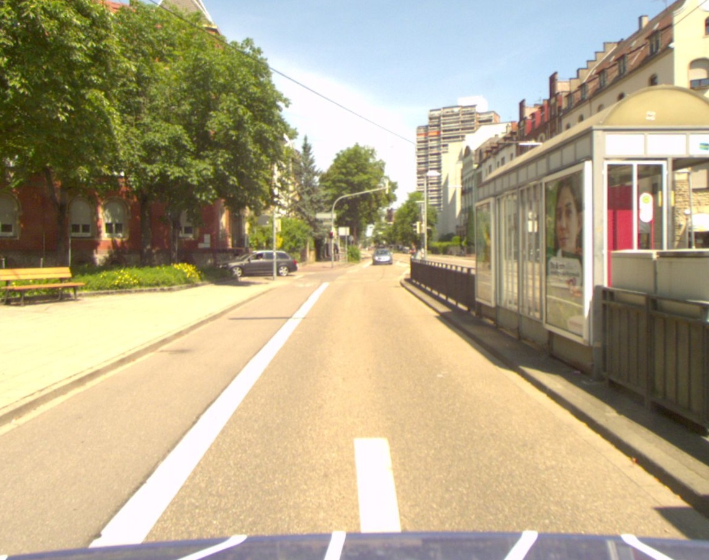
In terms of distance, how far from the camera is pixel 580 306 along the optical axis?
19.3 feet

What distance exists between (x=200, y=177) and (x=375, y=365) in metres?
14.7

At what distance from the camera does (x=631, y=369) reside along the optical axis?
518 cm

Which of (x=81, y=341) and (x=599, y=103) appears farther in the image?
(x=599, y=103)

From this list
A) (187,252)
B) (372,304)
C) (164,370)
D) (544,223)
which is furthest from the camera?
(187,252)

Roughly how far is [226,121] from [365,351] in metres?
13.9

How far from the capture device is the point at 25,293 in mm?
12658

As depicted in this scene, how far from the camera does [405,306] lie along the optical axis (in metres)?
15.4

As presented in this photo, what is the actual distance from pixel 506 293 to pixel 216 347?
16.1 feet

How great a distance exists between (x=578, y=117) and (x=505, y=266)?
52732 mm

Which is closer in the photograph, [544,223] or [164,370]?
[544,223]

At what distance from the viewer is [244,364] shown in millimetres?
8063

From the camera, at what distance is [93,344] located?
364 inches

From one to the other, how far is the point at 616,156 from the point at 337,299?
13054 mm

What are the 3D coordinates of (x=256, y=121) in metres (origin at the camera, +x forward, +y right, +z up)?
(21.93, -3.94, 6.25)

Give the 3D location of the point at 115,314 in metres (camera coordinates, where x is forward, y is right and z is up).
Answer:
(12.89, -5.52, -0.78)

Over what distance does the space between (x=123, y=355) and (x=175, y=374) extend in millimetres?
1454

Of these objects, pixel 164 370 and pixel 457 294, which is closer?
pixel 164 370

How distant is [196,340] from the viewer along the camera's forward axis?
410 inches

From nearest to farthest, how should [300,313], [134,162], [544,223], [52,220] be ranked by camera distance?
[544,223], [300,313], [134,162], [52,220]

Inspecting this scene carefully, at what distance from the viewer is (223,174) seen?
68.3 ft

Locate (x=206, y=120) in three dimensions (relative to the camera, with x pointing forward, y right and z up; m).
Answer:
(22.18, -5.98, 6.42)

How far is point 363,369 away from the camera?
763cm
